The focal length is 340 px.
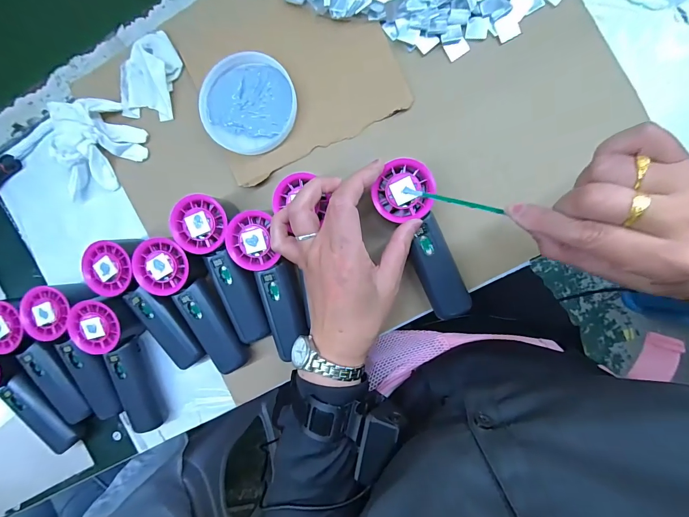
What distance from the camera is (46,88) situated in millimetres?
408

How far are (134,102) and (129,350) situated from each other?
27.5cm

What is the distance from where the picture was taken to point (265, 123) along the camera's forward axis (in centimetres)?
37.1

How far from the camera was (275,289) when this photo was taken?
13.67 inches

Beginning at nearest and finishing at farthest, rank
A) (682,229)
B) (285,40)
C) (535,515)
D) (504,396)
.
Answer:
(535,515) → (682,229) → (504,396) → (285,40)

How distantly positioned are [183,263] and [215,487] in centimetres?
66.2

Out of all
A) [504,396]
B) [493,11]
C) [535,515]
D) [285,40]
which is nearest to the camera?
[535,515]

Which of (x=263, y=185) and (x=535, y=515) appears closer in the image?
(x=535, y=515)

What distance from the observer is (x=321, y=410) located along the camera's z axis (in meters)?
0.28

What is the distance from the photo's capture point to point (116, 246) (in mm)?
346

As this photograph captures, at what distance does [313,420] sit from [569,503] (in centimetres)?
18.2

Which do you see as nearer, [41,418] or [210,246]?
[210,246]

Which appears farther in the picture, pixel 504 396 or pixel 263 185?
pixel 263 185

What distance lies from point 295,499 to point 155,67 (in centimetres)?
44.4

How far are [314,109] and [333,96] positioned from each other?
2.5cm

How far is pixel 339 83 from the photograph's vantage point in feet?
1.21

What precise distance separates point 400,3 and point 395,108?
9.4 cm

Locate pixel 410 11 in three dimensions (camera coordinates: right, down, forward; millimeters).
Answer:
(65, -243, 338)

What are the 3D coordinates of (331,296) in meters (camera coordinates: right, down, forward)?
(-0.010, 0.030, 0.271)

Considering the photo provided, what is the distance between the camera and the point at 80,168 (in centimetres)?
38.8

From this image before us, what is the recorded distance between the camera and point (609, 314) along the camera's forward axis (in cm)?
101.4

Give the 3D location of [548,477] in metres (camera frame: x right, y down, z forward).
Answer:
(0.104, 0.111, 0.175)

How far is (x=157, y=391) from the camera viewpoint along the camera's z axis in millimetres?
396
